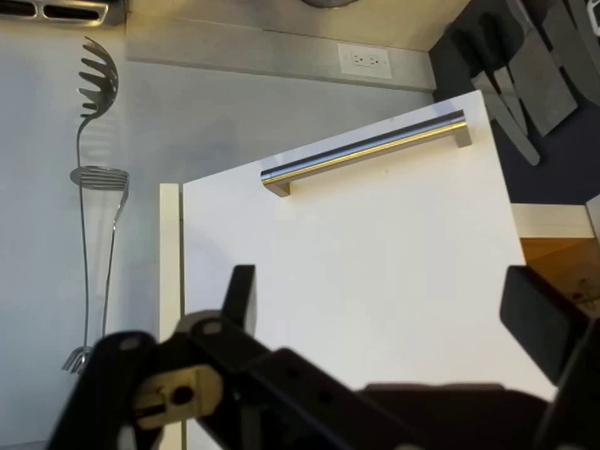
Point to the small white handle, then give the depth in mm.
The camera can't see the small white handle from here.

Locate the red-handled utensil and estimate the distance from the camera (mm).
I don't see any red-handled utensil in this image.

